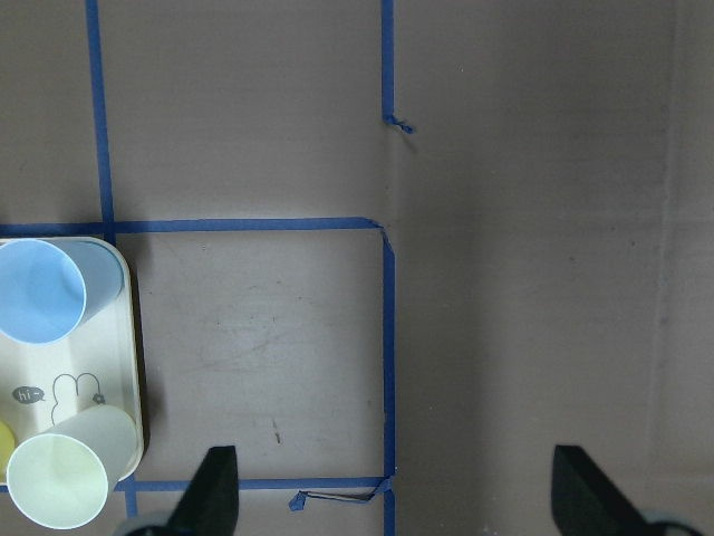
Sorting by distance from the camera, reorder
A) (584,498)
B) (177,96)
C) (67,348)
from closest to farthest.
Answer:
(584,498) → (177,96) → (67,348)

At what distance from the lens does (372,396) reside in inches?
18.39

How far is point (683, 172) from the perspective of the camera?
17.41 inches

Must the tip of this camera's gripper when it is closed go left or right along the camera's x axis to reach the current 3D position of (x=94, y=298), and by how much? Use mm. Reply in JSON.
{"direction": "left", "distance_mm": 210}

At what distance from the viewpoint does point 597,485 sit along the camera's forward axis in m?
0.122

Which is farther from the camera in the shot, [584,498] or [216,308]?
[216,308]

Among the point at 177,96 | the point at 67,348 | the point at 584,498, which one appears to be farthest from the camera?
the point at 67,348

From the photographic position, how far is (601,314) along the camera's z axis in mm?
459

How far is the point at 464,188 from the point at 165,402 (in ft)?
1.070

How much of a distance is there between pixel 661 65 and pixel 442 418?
1.164 ft

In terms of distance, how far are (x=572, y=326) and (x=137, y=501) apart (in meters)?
0.429

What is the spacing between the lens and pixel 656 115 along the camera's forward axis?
0.435 m

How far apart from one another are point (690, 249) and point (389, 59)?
1.009ft

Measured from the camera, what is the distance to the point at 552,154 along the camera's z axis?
0.439 m

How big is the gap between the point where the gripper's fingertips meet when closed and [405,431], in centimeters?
32.6

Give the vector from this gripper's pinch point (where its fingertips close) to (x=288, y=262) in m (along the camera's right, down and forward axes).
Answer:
(-0.074, -0.064, 0.289)

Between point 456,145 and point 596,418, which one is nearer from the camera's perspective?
point 456,145

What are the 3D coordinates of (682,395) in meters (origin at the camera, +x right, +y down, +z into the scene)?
(0.294, 0.115, 0.471)

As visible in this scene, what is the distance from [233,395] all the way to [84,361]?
136mm

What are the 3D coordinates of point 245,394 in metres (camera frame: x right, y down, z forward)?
(-0.102, 0.112, 0.465)

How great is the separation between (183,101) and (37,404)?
11.86 inches

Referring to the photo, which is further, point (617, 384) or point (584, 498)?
point (617, 384)

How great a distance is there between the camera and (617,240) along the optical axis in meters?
0.450

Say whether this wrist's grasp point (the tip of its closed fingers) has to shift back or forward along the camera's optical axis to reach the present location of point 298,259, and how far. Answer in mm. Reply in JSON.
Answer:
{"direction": "forward", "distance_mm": 289}

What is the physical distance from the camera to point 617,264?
1.485 ft

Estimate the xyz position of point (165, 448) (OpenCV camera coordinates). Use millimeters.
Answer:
(-177, 163, 473)

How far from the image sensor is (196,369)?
0.462 metres
